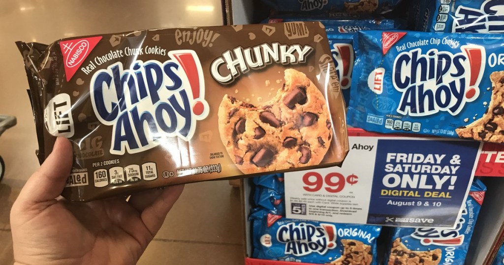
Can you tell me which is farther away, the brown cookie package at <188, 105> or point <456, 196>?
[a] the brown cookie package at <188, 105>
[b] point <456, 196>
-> [b]
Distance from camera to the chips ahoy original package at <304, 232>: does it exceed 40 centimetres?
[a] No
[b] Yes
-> [b]
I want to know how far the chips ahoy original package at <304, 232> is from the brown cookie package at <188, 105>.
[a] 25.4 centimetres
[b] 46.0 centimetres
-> [a]
